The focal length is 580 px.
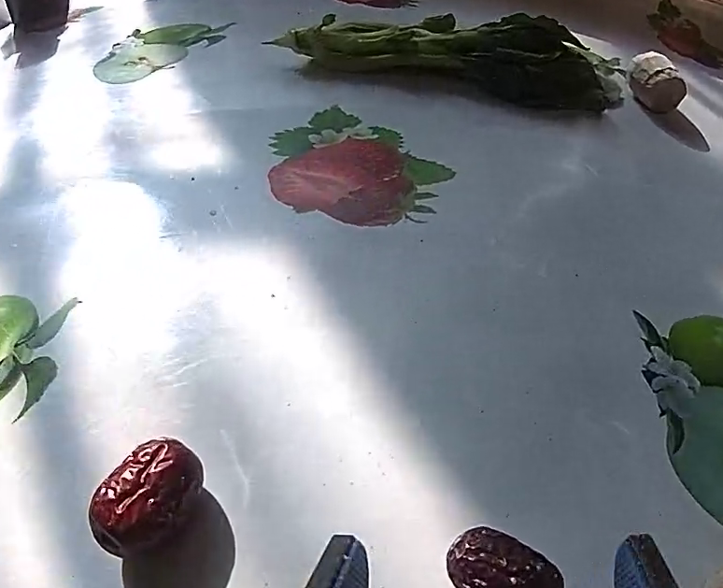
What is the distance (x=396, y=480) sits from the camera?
0.463 feet

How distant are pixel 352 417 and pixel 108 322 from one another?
0.088m

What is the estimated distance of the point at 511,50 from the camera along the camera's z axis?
27.5 centimetres

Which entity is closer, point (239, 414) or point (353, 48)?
point (239, 414)

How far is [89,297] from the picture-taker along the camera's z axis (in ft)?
0.600

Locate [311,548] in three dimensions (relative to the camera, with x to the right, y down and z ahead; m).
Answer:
(-0.014, 0.060, 0.128)

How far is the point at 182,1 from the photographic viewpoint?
392 mm

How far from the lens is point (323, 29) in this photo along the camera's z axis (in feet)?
0.952

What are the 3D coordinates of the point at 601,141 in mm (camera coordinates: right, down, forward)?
(117, -81, 268)

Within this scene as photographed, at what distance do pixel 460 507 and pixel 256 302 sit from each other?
90mm

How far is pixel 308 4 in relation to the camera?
38.0 centimetres

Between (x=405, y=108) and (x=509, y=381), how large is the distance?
161 millimetres

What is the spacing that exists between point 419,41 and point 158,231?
0.571 ft

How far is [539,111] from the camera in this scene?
28.2 cm

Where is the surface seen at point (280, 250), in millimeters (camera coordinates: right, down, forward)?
(-28, -15, 198)

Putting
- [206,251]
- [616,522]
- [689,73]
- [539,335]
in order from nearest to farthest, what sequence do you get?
[616,522]
[539,335]
[206,251]
[689,73]

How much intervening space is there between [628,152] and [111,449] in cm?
26.0

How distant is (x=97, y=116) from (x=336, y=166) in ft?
0.459

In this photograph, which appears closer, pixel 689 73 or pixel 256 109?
pixel 256 109

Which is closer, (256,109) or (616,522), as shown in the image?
(616,522)

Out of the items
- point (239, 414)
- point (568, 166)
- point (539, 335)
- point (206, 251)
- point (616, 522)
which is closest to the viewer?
point (616, 522)

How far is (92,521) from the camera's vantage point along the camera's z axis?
116mm

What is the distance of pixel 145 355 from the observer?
0.547ft
